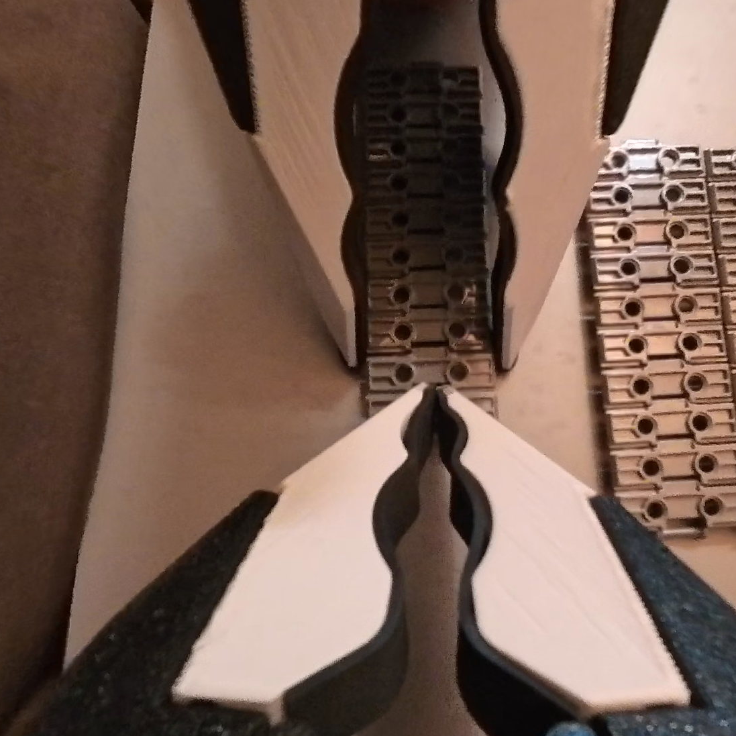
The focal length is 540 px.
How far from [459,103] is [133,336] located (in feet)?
0.417

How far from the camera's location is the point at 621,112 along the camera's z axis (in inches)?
4.76

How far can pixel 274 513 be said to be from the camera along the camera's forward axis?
0.092 meters

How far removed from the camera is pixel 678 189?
6.58 inches

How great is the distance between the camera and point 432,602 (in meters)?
0.147

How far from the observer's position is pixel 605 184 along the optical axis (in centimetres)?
17.0

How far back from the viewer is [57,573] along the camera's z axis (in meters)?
0.159

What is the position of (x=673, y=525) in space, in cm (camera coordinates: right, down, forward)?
(8.9, 4.6, 14.2)

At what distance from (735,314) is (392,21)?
15.1cm

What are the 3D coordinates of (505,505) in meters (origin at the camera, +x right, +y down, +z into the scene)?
(0.024, 0.024, 0.089)

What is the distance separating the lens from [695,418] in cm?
14.7

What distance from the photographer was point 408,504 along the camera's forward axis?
0.103 meters

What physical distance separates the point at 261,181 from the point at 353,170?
0.061m

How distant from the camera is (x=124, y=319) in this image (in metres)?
0.186

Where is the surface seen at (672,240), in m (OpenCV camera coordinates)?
(0.094, -0.038, 0.162)
